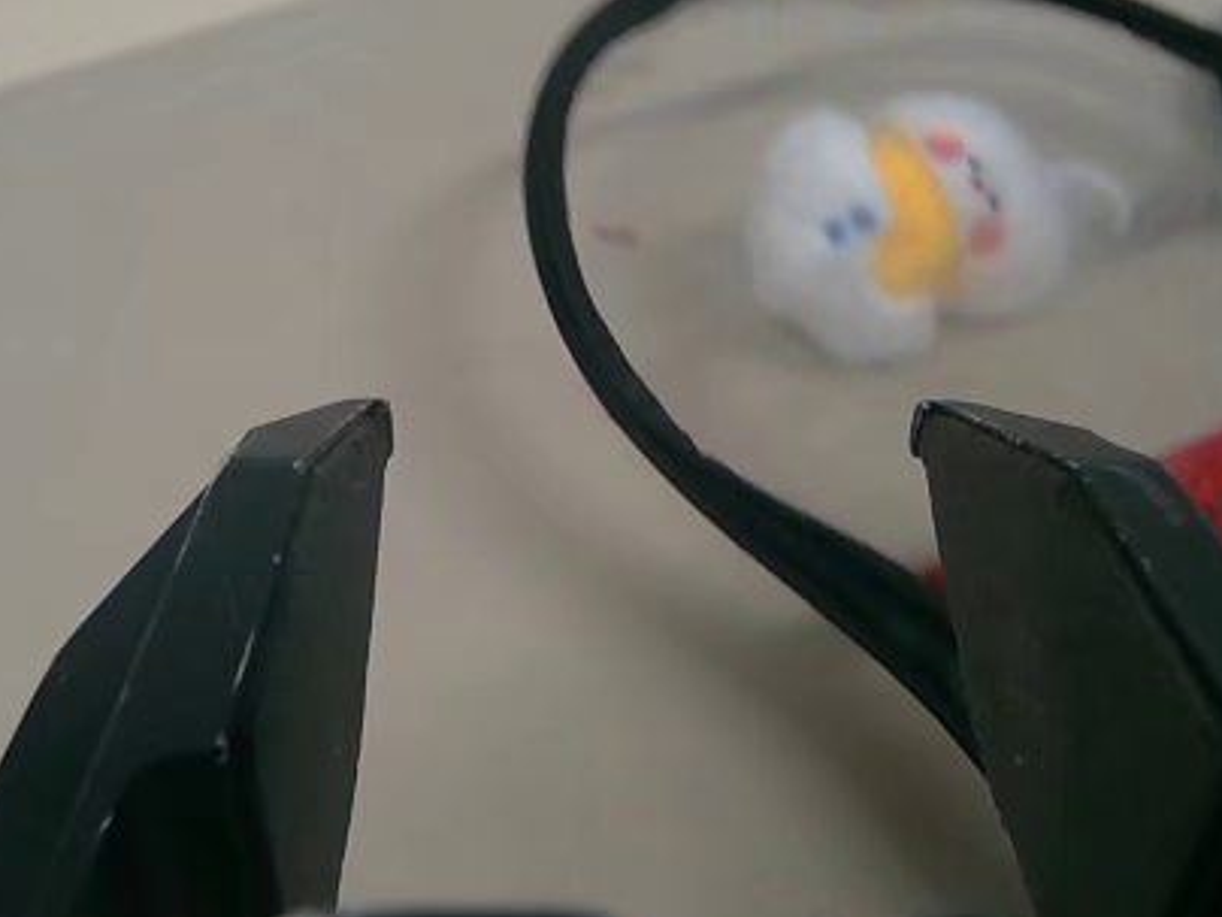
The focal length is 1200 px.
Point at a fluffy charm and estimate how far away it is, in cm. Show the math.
Position in the image: (918, 213)
Opposite edges: (916, 94), (951, 312)
Size in pixels = sqrt((951 - 916)**2 + (312 - 94)**2) = 221 px
Physical size ~ 4.2 cm
Depth = focal length * physical size / size in pixels = 1200 * 4.2 / 221 = 22.8 cm
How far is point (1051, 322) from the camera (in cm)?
23.6
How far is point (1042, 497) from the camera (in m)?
0.081
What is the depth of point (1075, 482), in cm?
7.6
